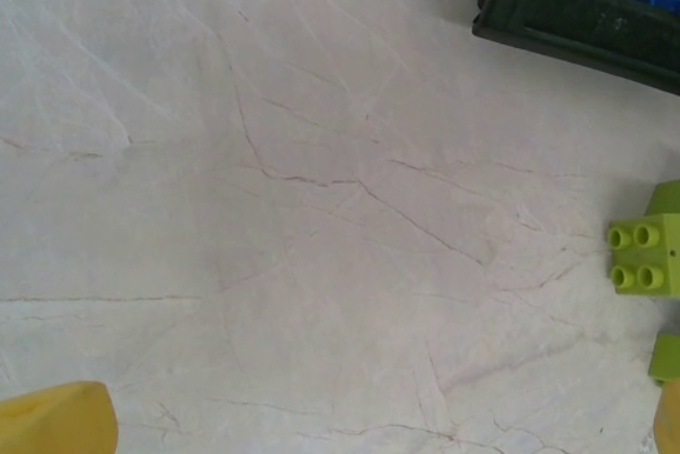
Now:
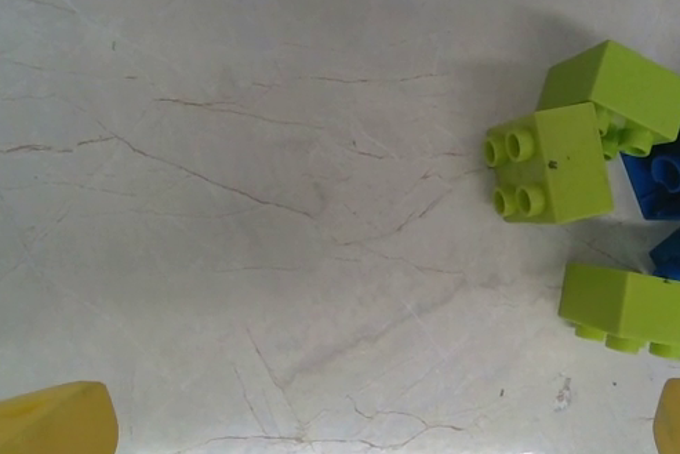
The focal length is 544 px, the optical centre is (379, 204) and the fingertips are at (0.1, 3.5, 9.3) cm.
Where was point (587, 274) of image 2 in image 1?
[678, 342]
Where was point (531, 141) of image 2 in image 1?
[658, 233]
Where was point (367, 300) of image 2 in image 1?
[513, 335]
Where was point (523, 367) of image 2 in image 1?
[618, 412]
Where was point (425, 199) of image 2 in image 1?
[561, 266]
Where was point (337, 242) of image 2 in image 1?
[497, 287]
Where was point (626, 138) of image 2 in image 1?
out of view
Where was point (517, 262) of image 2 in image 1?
[622, 327]
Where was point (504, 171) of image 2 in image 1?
[623, 254]
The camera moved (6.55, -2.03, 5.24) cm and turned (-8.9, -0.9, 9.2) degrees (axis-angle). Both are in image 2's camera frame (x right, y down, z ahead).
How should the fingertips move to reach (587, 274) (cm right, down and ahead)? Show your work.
Same point in image 1: (678, 342)
Lens distortion: small
Corrected for the turn = (678, 342) rotated by (8.9, 0.9, -9.2) degrees = (694, 207)
Shift in x = 694 − 587 = 107 px
Pixels from centre = 694 − 379 = 315 px
Depth = (focal length × move right − pixels from centre × move ahead) ÷ shift = (544 × 6.55 − 315 × 5.24) ÷ 107 = (3563.2 − 1650.6) ÷ 107 = 1912.6 ÷ 107 = 17.9 cm
Right of the camera = (x − centre x) × depth ÷ focal length = (587 − 379) × 17.9 ÷ 544 = 6.8 cm
Down from the camera = (y − centre y) × depth ÷ focal length = (274 − 204) × 17.9 ÷ 544 = 2.3 cm
From the fingertips = (right, down, depth) − fingertips = (6.8, 2.3, 17.9) − (0.1, 3.5, 9.3) = (6.7, -1.2, 8.6) cm
Between the fingers? no
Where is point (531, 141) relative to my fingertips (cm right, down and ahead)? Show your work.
Same point in image 1: (658, 233)
Lens distortion: small
Corrected for the turn = (658, 233) rotated by (8.9, 0.9, -9.2) degrees = (666, 102)
Shift in x = 666 − 531 = 135 px
Pixels from centre = 666 − 379 = 287 px
Depth = (focal length × move right − pixels from centre × move ahead) ÷ shift = (544 × 6.55 − 287 × 5.24) ÷ 135 = (3563.2 − 1503.88) ÷ 135 = 2059.32 ÷ 135 = 15.3 cm
Right of the camera = (x − centre x) × depth ÷ focal length = (531 − 379) × 15.3 ÷ 544 = 4.3 cm
Down from the camera = (y − centre y) × depth ÷ focal length = (141 − 204) × 15.3 ÷ 544 = -1.8 cm
From the fingertips = (right, down, depth) − fingertips = (4.3, -1.8, 15.3) − (0.1, 3.5, 9.3) = (4.2, -5.3, 6.0) cm
Between the fingers? no
